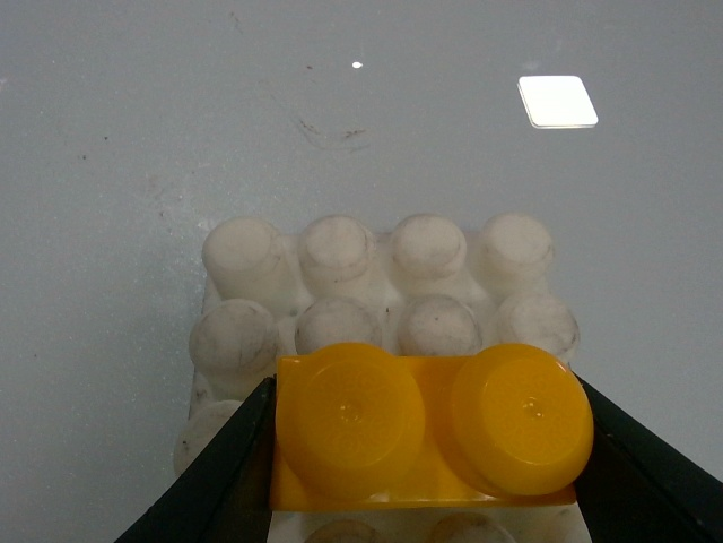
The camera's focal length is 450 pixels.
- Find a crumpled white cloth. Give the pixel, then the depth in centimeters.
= Not in this picture.
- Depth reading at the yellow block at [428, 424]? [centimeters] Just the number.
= 8.4
